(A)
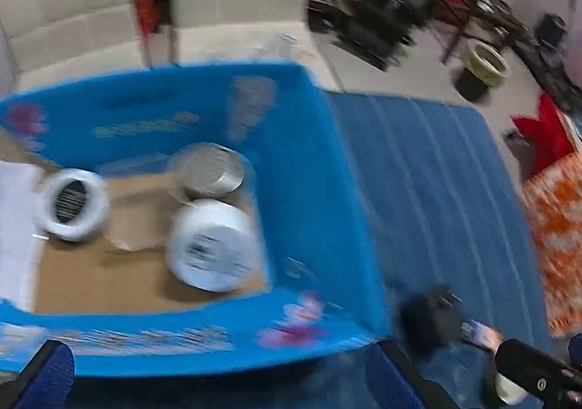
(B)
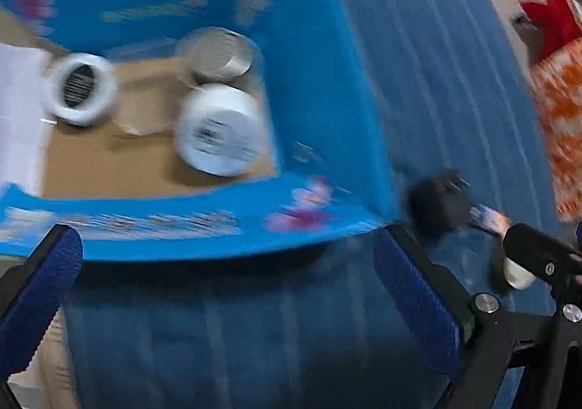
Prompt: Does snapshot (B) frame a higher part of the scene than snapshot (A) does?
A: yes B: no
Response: B

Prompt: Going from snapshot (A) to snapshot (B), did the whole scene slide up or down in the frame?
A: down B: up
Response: B

